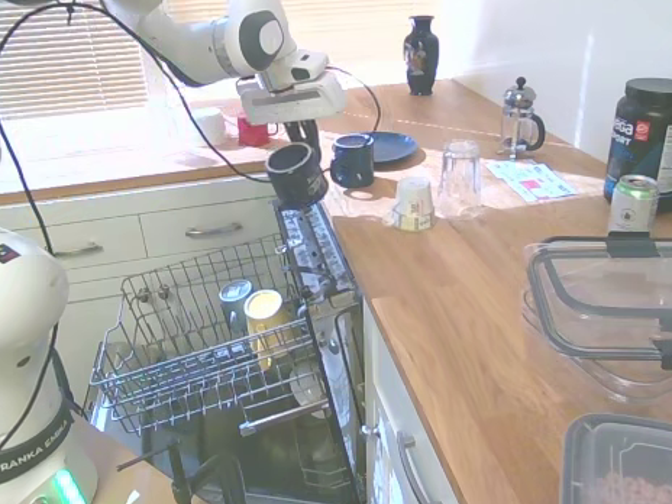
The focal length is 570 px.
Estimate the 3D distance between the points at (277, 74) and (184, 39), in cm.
16.2
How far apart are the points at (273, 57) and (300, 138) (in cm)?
21.2
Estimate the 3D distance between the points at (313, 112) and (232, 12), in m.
0.23
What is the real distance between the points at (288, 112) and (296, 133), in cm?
5.0
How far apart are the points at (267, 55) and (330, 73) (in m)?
0.15
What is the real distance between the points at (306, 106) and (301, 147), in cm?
9.7
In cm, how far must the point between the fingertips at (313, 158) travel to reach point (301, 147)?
3.6
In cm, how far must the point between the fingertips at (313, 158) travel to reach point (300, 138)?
5.3
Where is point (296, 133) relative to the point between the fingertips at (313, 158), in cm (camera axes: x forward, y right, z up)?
-3.1, -3.2, 4.5
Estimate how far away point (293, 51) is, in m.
0.96
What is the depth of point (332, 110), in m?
0.98
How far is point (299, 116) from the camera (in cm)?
102.0
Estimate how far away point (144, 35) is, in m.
0.81
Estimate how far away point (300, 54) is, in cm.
97.9
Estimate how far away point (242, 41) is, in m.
0.84
